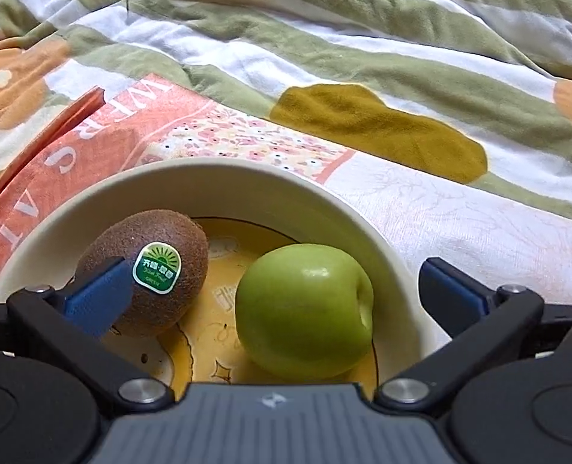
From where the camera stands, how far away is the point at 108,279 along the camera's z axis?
0.12 m

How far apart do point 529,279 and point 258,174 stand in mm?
142

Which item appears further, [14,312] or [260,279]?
[260,279]

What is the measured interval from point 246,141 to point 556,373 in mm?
242

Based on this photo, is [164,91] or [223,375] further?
[164,91]

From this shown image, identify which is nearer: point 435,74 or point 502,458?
point 502,458

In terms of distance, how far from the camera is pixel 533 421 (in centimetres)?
4.9

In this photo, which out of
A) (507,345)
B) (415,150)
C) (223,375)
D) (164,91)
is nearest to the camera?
(507,345)

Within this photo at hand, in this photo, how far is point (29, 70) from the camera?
24.18 inches

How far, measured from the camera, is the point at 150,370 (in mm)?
189

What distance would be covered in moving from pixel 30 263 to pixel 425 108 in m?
0.44

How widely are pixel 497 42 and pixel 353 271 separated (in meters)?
0.52

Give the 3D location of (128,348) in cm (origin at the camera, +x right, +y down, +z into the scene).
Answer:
(-7.2, 5.6, 19.4)

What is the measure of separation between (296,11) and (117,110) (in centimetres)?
41.5

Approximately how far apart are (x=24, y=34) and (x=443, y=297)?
0.84 metres

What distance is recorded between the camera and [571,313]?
82 mm

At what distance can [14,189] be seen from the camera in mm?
241

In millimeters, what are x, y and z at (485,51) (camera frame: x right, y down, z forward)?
(271, -231, 521)

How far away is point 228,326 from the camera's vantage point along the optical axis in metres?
0.20

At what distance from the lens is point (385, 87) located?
51.3 cm

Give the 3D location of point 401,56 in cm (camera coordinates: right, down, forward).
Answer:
(15.1, -22.1, 52.8)

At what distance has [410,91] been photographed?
0.50 meters

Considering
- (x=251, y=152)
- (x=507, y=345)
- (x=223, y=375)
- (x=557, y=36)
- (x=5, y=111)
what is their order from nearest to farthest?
(x=507, y=345), (x=223, y=375), (x=251, y=152), (x=557, y=36), (x=5, y=111)
